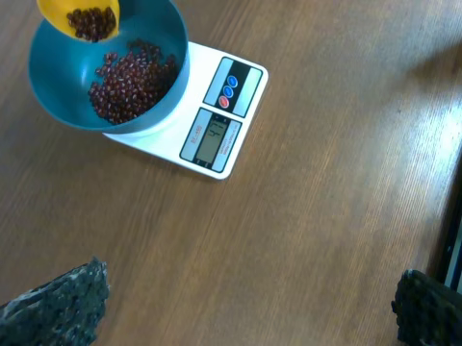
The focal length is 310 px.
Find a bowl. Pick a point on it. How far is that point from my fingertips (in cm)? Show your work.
Where the fingertips would meet: at (253, 284), depth ≈ 9.5 cm
Bowl: at (66, 58), depth ≈ 35.6 cm
Ahead = object depth - fingertip depth = 35.6 - 9.5 = 26.1 cm
Right of the fingertips ≈ -21.7 cm
Down from the fingertips ≈ -16.7 cm
Total distance = sqrt(ahead^2 + right^2 + down^2) = sqrt(26.1^2 + (-21.7)^2 + (-16.7)^2) = 37.8 cm
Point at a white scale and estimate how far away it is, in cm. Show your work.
Location: (196, 138)
Edge pixels: (166, 158), (209, 48)
Size in the image = sqrt((209 - 166)^2 + (158 - 48)^2) = 118 px
Actual size ≈ 15.1 cm
Depth = focal length * actual size / size in the image = 310 * 15.1 / 118 = 39.7 cm
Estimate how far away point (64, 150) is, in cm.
40.6
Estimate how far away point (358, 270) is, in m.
0.350
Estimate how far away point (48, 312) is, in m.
0.069
